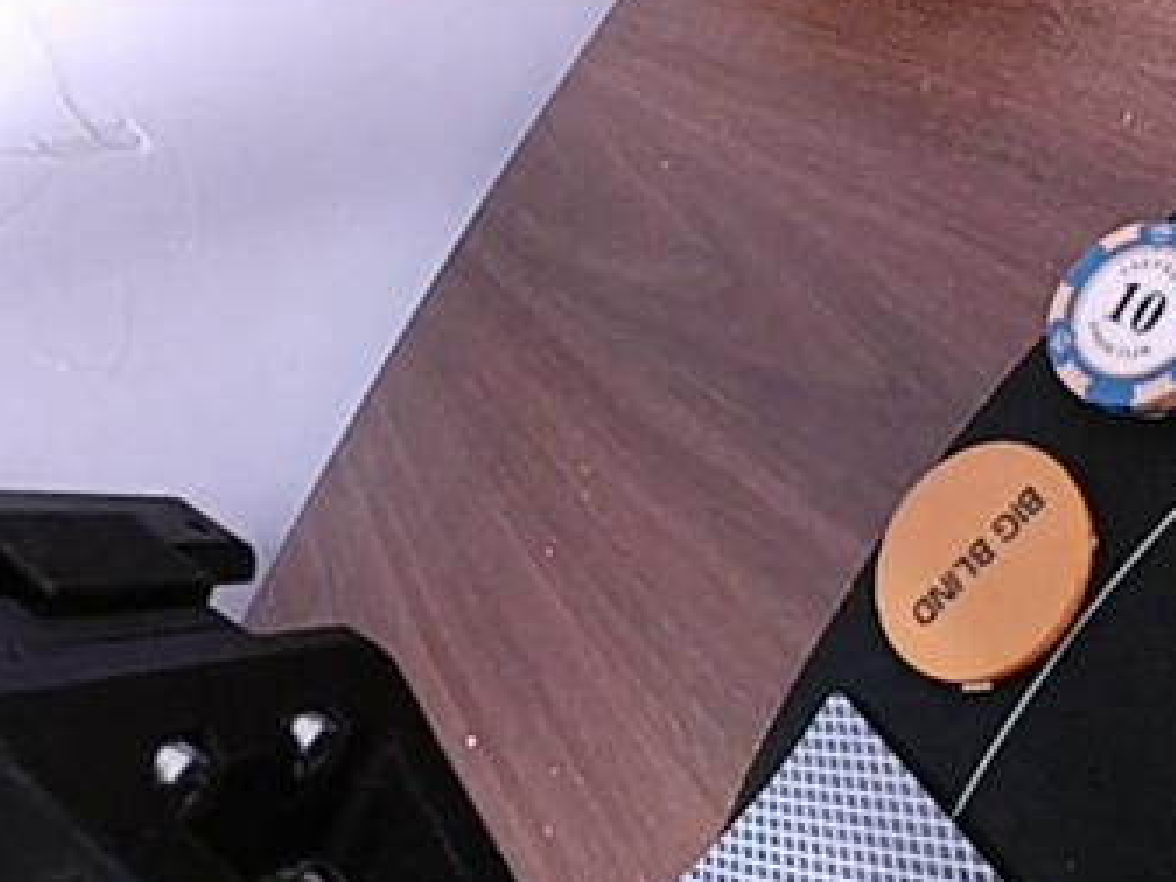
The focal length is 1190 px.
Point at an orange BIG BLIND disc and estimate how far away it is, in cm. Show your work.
Pixel: (992, 544)
Opposite edges: (897, 652), (1073, 477)
Apparent size = sqrt((1073 - 897)^2 + (652 - 477)^2) = 248 px
Real size ≈ 4.9 cm
Distance = focal length * real size / apparent size = 1190 * 4.9 / 248 = 23.5 cm
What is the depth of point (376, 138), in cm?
46.3
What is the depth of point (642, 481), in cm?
32.1
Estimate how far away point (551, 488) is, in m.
0.352
